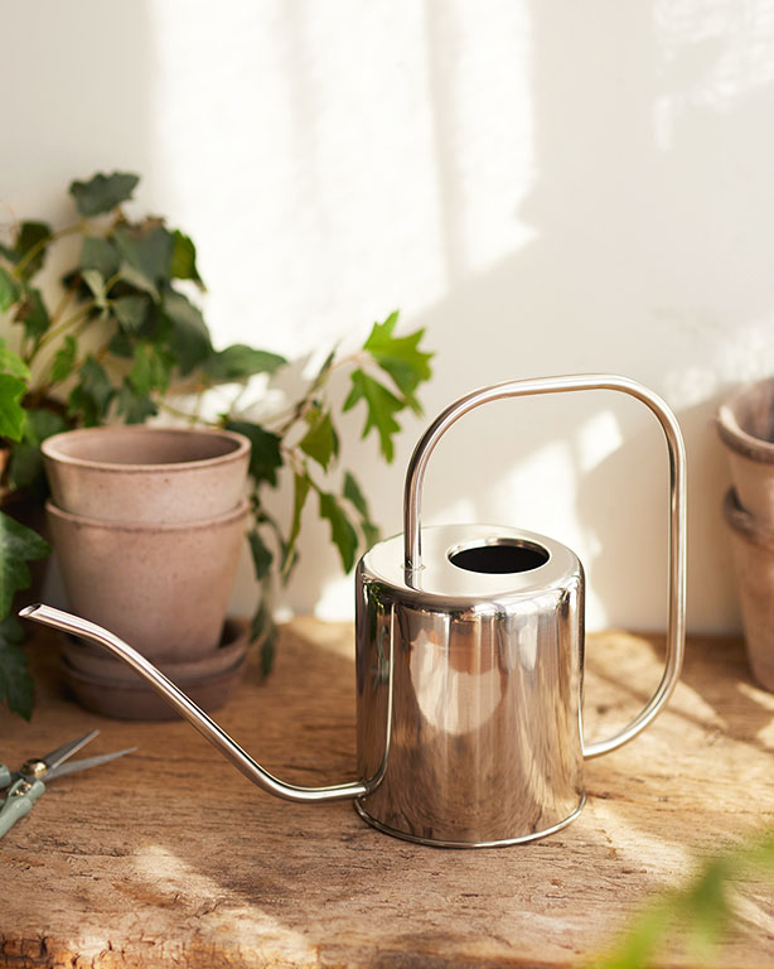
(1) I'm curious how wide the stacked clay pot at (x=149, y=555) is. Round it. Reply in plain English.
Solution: 11 cm, roughly.
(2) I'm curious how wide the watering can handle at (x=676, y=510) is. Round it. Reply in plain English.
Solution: 16 cm, roughly.
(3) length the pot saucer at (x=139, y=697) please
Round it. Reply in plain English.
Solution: Estimated 11 cm.
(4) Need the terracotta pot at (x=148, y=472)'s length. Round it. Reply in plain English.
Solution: It's about 12 cm long.
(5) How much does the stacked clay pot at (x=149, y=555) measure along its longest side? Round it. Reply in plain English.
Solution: It comes to about 17 cm.
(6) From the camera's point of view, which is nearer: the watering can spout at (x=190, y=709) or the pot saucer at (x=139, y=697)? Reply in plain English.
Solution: The watering can spout, I think.
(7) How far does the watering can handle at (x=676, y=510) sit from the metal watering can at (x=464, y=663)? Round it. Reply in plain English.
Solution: My estimate is 15 cm.
